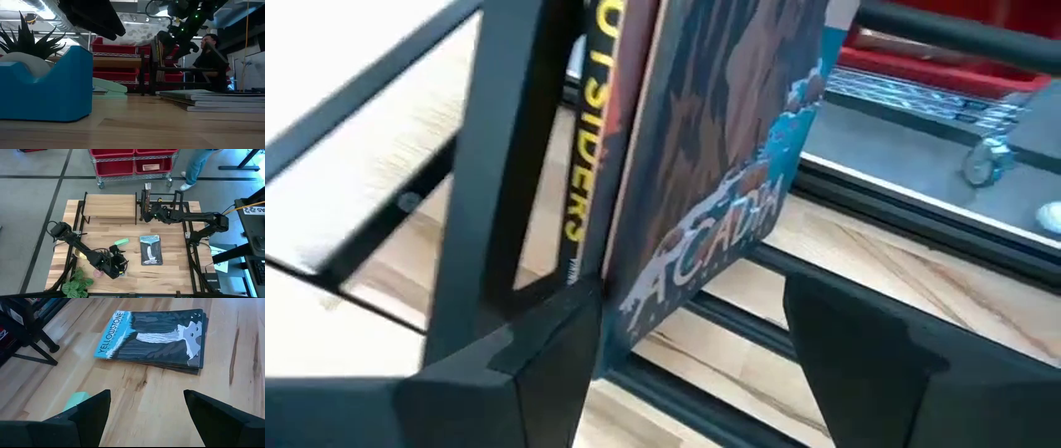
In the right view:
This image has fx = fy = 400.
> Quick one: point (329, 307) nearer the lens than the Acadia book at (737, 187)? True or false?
false
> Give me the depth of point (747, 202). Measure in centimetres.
around 18.3 centimetres
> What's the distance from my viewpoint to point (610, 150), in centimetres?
around 9.9 centimetres
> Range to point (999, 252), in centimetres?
around 25.7 centimetres
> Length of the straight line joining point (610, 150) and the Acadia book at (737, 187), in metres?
around 0.080 metres
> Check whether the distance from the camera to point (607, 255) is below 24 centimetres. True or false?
true
